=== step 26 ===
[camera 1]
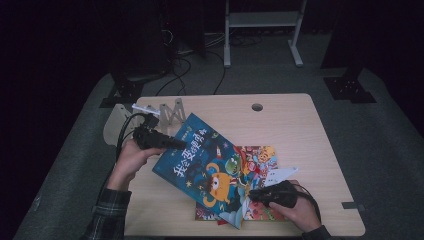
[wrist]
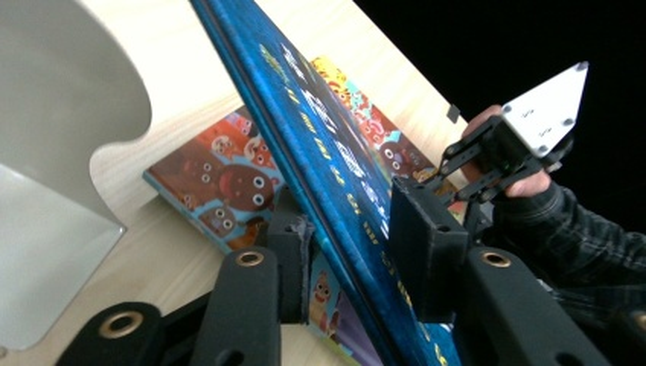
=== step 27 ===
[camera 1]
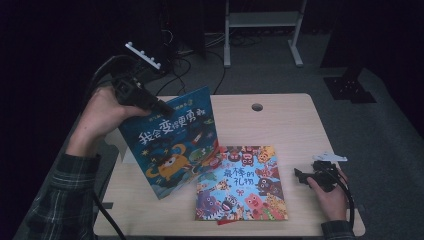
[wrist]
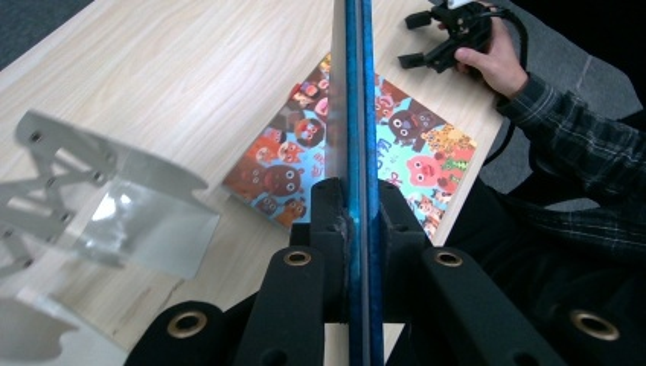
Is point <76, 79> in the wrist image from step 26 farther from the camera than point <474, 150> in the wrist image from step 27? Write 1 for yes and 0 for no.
0
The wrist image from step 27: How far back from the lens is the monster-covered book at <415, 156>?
45.8 cm
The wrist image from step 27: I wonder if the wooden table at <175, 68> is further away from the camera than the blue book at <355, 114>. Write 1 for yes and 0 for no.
1
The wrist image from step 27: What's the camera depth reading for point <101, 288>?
36.8 cm
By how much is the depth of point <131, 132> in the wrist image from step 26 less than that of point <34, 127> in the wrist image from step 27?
10.7 cm
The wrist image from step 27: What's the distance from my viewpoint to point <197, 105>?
44.9 cm
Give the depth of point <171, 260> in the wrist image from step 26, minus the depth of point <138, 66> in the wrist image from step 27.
-20.5 cm
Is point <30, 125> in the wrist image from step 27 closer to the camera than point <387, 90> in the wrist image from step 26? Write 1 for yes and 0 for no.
1
